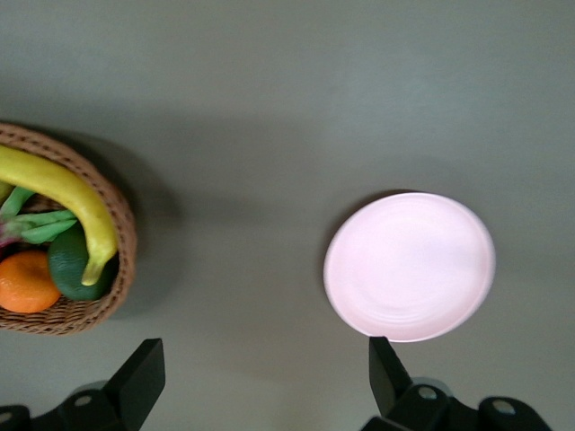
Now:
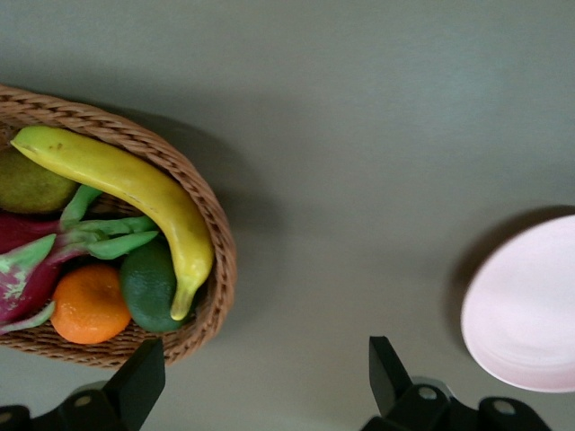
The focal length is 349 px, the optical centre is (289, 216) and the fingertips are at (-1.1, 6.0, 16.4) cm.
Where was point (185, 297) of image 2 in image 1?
[94, 268]
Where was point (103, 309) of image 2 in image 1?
[35, 282]
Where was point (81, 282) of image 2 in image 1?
[17, 262]
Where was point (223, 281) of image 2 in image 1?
[123, 255]
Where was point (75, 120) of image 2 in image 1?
[4, 137]
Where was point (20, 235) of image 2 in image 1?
out of view
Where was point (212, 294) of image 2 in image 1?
[121, 269]
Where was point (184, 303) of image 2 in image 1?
[93, 272]
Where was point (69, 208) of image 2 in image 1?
[6, 205]
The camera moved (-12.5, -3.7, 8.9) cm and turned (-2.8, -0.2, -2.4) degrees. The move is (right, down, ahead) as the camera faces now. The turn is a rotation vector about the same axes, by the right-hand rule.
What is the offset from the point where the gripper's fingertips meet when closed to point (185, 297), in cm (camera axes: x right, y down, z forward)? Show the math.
Same point in image 1: (94, 268)
Lens distortion: small
Without the rotation = (94, 268) rotated by (2.8, 0.2, 2.4) degrees = (95, 242)
Parallax in x = 95 - 185 = -90 px
Pixels from centre = 95 - 289 = -194 px
Depth = (focal length · move right - pixels from centre · move ahead) / parallax = (349 · (-12.5) - (-194) · 8.9) / (-90) = (-4362.5 - (-1726.6)) / (-90) = -2635.9 / (-90) = 29.3 cm
Right of the camera = (x - centre x) · depth / focal length = (185 - 289) · 29.3 / 349 = -8.7 cm
Down from the camera = (y - centre y) · depth / focal length = (297 - 216) · 29.3 / 349 = 6.8 cm
From the fingertips = (right, down, depth) - fingertips = (-8.7, 6.8, 29.3) - (-1.1, 6.0, 16.4) = (-7.6, 0.8, 12.9) cm
Is that point where the fingertips would close? no
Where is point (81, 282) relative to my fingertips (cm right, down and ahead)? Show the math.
Same point in image 1: (17, 262)
Lens distortion: small
Without the rotation = (17, 262) rotated by (2.8, 0.2, 2.4) degrees = (19, 233)
Parallax in x = 19 - 81 = -62 px
Pixels from centre = 19 - 289 = -270 px
Depth = (focal length · move right - pixels from centre · move ahead) / parallax = (349 · (-12.5) - (-270) · 8.9) / (-62) = (-4362.5 - (-2403)) / (-62) = -1959.5 / (-62) = 31.6 cm
Right of the camera ≈ -19.1 cm
Down from the camera ≈ 6.0 cm
From the fingertips = (right, down, depth) - fingertips = (-19.1, 6.0, 31.6) - (-1.1, 6.0, 16.4) = (-18.0, 0.0, 15.2) cm
Is that point where the fingertips would close? no
